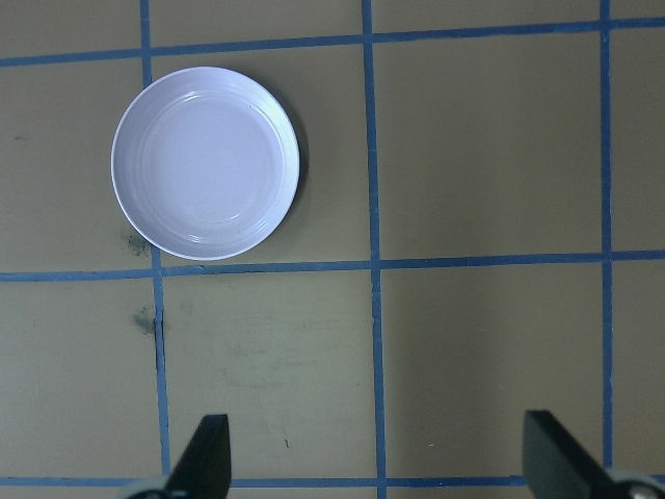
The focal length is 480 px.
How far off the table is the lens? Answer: It's 518 millimetres up.
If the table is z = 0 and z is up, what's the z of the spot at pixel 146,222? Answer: It's 18 millimetres up.
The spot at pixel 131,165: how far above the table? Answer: It's 16 millimetres up.
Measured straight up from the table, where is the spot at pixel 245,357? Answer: Its height is 0 millimetres.
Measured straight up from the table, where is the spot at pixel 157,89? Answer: Its height is 25 millimetres.
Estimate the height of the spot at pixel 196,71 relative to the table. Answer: Its height is 26 millimetres.
